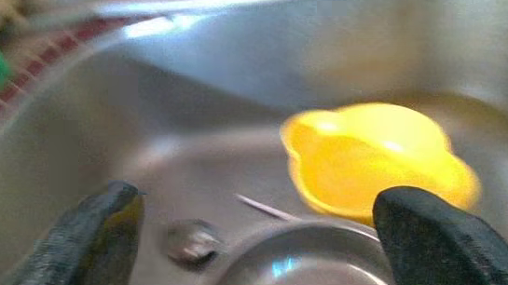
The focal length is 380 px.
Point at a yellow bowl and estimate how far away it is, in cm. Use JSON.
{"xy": [352, 152], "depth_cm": 28.5}
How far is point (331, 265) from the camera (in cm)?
24.9
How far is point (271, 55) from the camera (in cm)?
30.5
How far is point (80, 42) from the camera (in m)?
0.34
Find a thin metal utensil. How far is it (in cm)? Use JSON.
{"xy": [278, 214], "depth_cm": 31.9}
